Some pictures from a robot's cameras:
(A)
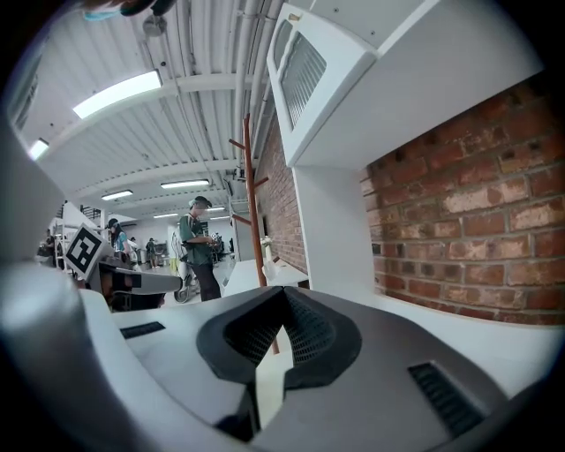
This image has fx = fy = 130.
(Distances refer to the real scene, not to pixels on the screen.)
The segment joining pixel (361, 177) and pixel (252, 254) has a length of 2.0 metres.
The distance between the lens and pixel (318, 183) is 0.4 metres.
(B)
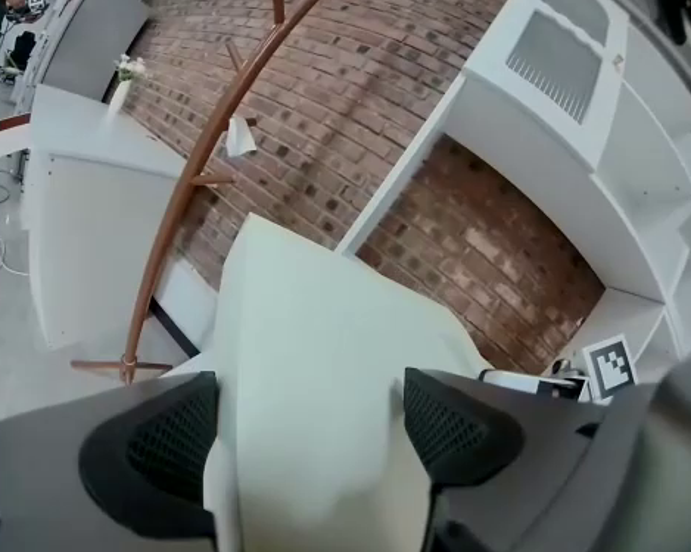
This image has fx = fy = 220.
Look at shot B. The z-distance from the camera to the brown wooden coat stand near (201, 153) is 0.3 metres.
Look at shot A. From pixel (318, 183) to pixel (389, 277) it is 0.4 metres.
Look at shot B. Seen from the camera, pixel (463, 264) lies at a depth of 0.6 metres.
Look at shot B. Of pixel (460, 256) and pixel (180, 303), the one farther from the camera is pixel (180, 303).
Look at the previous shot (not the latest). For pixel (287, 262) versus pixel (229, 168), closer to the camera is pixel (287, 262).
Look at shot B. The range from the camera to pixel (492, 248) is 0.6 metres.
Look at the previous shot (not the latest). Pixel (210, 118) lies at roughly 1.6 metres from the camera.
